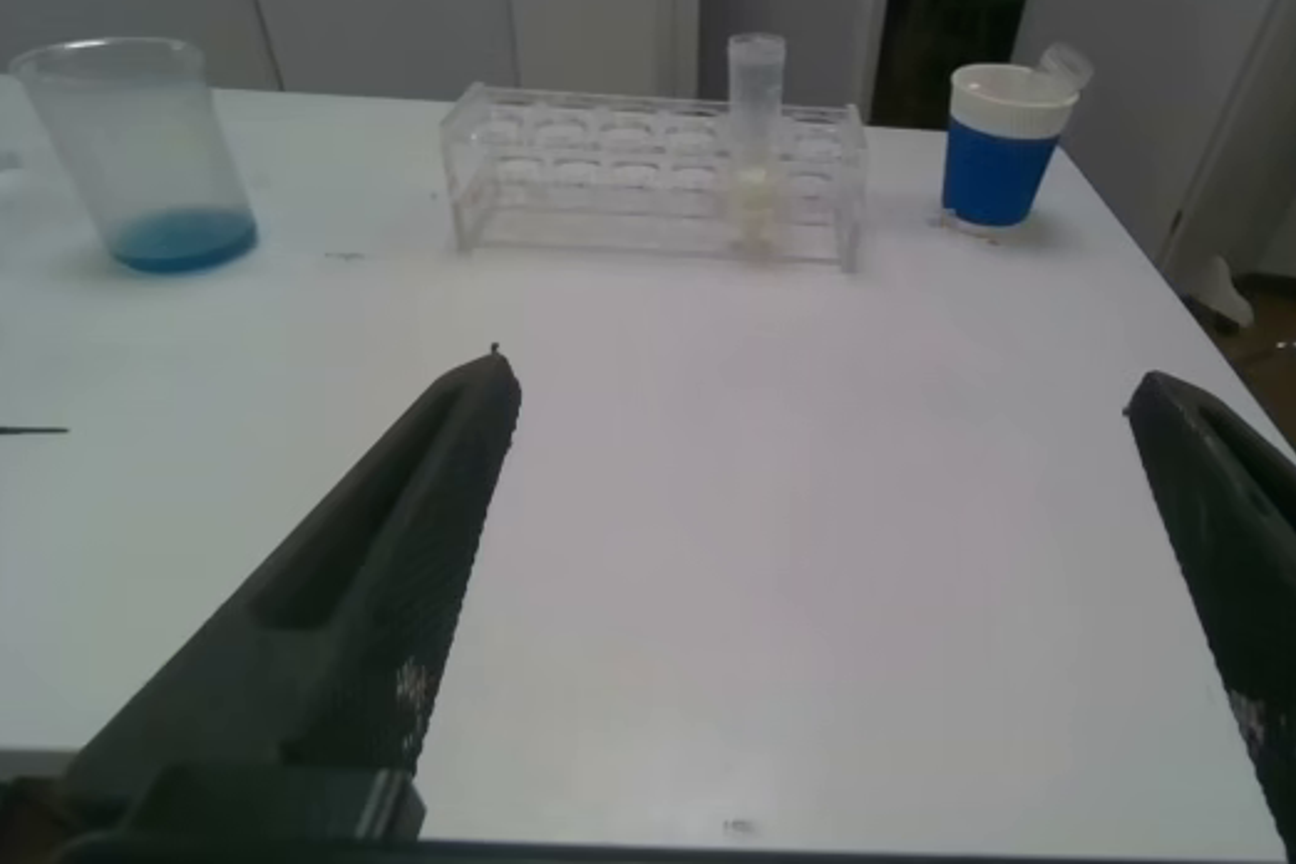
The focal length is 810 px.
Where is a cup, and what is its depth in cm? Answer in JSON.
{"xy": [120, 93], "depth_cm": 38.1}
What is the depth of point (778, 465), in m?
0.35
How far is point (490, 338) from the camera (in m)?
0.41
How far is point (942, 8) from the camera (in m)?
2.50
